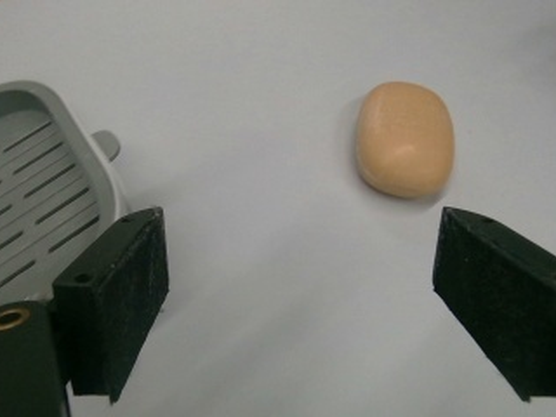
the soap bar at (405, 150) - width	0.056 m
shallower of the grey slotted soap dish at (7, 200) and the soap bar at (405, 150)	The grey slotted soap dish
